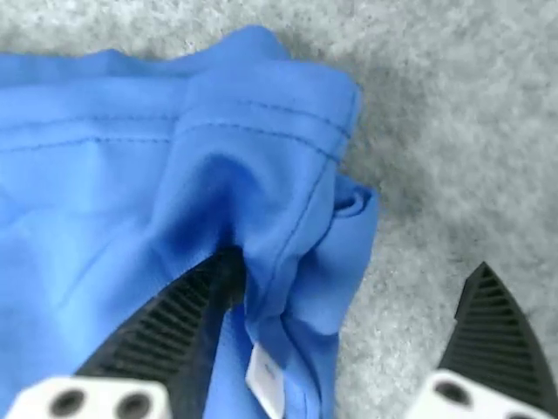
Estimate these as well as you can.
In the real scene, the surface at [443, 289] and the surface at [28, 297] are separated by 0.14 meters, point to point.
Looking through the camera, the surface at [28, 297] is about 0.14 meters away.
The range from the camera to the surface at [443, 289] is 0.13 meters.
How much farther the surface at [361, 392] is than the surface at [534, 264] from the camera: 0.02 meters.
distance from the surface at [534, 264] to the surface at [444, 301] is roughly 0.03 meters
